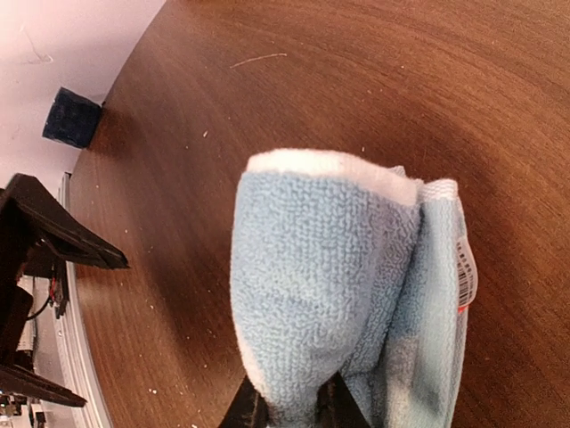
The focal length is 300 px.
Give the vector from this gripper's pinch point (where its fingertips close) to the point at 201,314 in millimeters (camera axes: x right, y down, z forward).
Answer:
(-52, 5, 72)

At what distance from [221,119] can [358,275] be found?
159 millimetres

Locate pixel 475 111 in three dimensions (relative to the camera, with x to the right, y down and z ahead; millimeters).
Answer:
(72, -39, 97)

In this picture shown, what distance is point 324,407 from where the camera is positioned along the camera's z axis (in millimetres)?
63

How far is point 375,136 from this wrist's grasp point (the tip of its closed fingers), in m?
0.098

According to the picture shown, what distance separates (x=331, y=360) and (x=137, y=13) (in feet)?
1.824

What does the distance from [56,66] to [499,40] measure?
2.021 ft

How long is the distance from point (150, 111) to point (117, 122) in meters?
0.113

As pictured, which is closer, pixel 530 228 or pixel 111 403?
pixel 530 228

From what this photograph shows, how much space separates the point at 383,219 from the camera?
72 mm

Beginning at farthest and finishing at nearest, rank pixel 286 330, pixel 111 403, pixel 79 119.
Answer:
1. pixel 79 119
2. pixel 111 403
3. pixel 286 330

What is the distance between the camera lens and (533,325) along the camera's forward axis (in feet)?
0.234

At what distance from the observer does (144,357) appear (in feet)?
0.641

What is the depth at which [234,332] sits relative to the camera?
14.6 cm

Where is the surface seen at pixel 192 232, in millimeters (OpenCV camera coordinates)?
(-61, 13, 184)

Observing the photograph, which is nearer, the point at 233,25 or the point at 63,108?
the point at 233,25

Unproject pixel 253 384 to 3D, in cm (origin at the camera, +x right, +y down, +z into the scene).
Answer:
(-0.9, 4.4, 6.8)

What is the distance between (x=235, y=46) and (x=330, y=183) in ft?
0.630

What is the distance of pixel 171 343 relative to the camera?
0.580ft

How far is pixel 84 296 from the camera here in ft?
0.997

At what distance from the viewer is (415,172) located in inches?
4.29

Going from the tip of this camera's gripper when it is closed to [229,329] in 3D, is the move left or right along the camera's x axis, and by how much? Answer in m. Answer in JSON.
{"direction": "left", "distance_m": 0.033}

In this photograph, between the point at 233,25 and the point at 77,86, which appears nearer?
the point at 233,25

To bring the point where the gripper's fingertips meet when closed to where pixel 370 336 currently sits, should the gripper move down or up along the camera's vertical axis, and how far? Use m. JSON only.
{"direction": "up", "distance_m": 0.018}

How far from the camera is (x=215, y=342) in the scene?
15.3 centimetres

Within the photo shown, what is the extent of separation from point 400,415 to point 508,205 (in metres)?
0.080

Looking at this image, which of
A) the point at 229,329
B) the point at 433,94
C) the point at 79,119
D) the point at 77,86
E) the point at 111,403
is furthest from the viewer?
the point at 77,86
